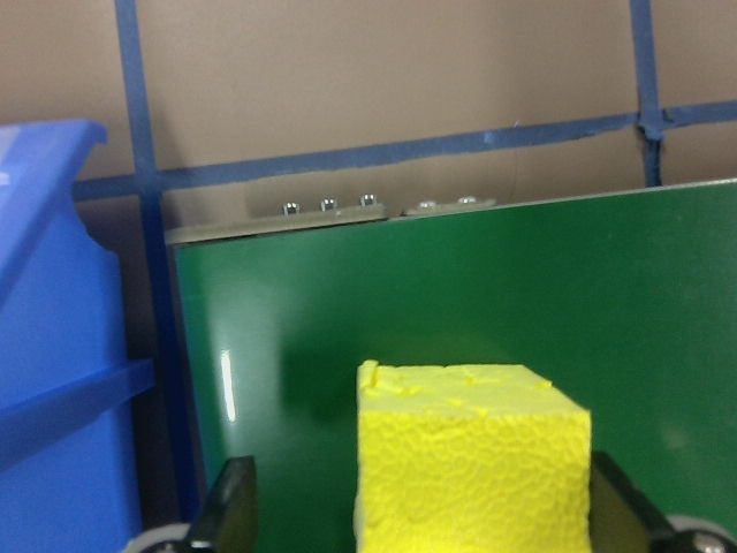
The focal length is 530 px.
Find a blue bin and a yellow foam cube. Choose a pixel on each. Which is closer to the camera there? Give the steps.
Blue bin: pixel (70, 379), depth ≈ 20.6 cm
Yellow foam cube: pixel (475, 452), depth ≈ 13.2 cm
Compare the depths: 13.2 < 20.6
Answer: yellow foam cube
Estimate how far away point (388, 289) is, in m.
0.187
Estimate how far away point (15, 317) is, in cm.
17.9
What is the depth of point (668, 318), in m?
0.186
